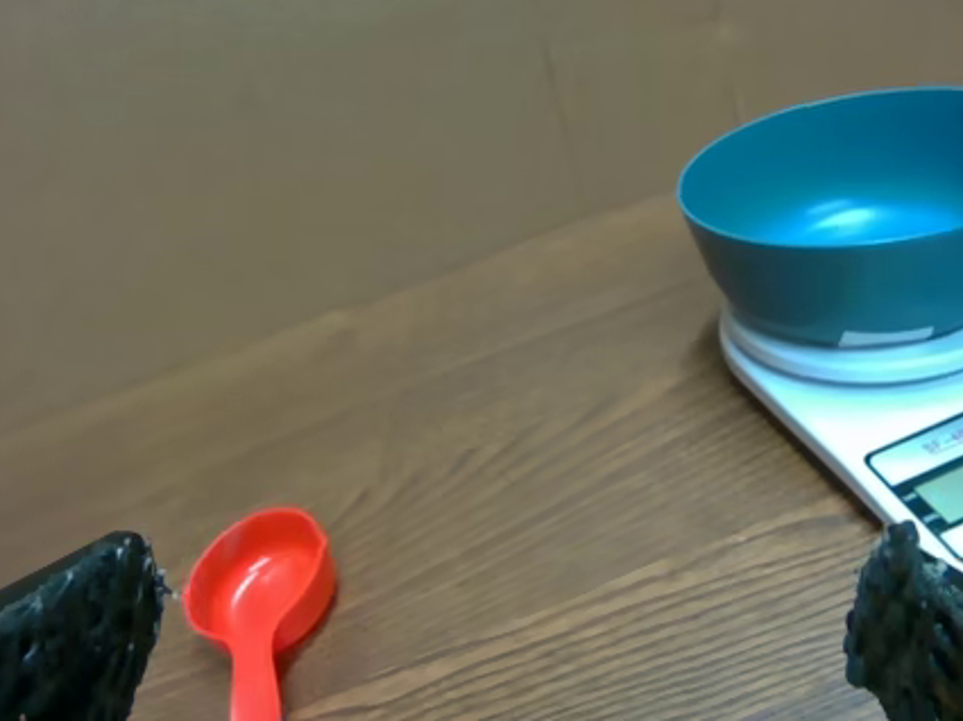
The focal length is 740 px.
> Assess: does a 70 cm forward motion of the gripper take the fingertips past the teal bowl at pixel (x=871, y=202)?
A. No B. Yes
B. Yes
> Is the end effector positioned to the left of the teal bowl at pixel (x=871, y=202)?
A. No B. Yes
B. Yes
